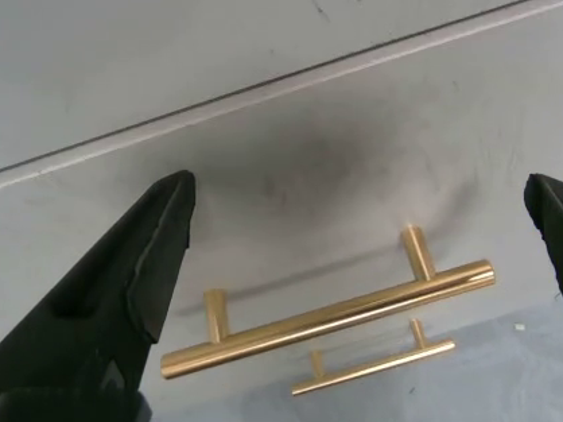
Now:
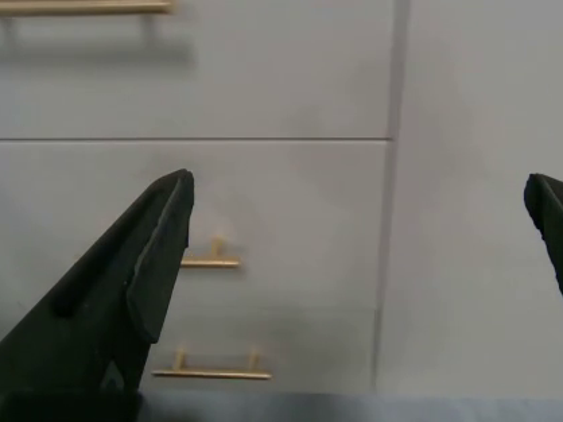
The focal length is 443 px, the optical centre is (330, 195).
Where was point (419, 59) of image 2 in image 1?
out of view
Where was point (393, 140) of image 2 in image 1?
out of view
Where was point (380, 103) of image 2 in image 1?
out of view
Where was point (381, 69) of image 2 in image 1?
out of view
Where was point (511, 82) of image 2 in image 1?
out of view
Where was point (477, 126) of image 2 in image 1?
out of view
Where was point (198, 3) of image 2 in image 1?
out of view
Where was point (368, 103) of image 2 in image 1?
out of view
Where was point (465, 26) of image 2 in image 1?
out of view
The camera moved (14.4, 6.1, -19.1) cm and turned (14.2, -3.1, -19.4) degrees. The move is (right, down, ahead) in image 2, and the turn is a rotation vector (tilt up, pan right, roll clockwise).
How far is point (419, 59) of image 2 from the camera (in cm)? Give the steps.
In image 1: out of view, so can't triangulate
Depth by eye ≈ 30.2 cm
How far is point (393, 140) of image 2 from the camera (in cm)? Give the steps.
In image 1: out of view, so can't triangulate
Depth by eye ≈ 34.9 cm
